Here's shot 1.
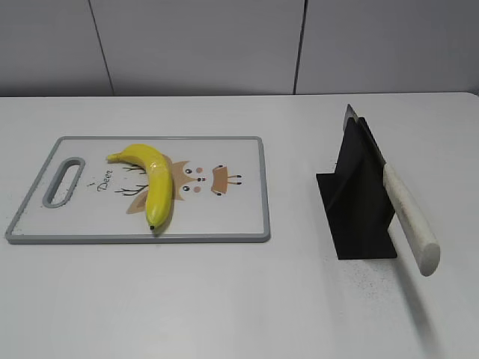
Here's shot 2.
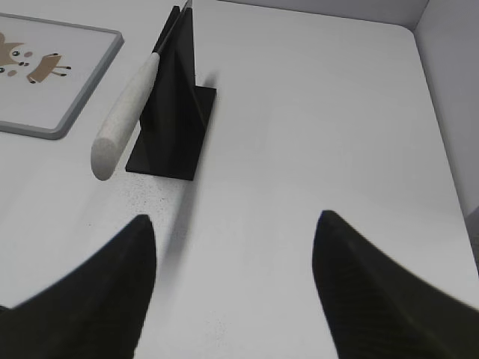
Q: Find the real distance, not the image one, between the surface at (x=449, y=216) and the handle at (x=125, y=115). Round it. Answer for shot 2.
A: 36 cm.
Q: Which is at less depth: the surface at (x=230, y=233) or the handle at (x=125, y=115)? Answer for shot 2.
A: The handle at (x=125, y=115).
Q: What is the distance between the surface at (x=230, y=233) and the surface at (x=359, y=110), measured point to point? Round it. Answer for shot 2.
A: 26 cm.
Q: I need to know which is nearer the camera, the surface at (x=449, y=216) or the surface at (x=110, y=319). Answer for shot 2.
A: The surface at (x=110, y=319).
